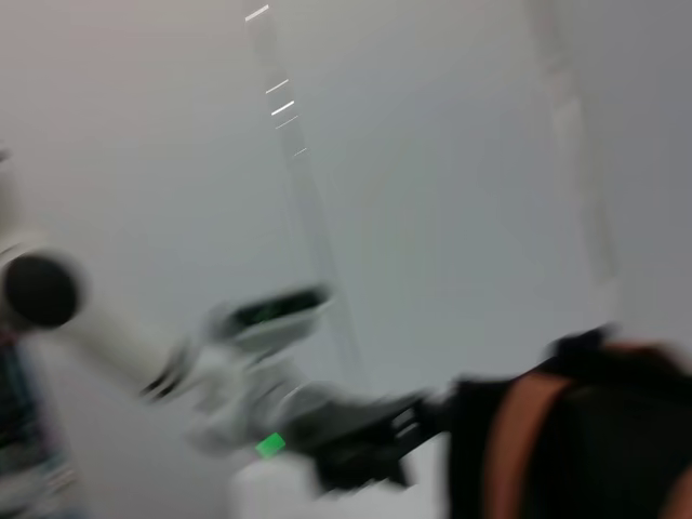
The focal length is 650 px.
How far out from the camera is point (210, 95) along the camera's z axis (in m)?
0.88

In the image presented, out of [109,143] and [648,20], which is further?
[109,143]

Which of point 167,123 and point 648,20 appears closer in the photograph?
point 648,20

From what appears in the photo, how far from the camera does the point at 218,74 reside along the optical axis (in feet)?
2.87

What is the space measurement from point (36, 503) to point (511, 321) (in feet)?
2.25

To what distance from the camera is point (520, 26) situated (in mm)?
911

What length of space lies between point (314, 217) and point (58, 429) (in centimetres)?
43.1

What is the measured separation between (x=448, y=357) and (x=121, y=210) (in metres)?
0.49

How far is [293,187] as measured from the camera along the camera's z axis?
2.945ft

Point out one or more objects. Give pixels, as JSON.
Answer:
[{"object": "bag", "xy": [584, 454]}]

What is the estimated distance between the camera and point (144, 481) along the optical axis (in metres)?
0.88

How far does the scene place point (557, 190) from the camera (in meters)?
0.95

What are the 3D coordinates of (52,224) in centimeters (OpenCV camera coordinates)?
(-39.0, -4.8, 85.6)

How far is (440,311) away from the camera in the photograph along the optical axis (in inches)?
36.99

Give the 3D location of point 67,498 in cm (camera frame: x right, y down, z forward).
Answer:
(-37.1, 30.9, 85.8)

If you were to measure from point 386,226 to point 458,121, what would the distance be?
18.3cm

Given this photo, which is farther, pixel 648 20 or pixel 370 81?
pixel 370 81

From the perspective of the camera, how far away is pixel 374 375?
923 millimetres
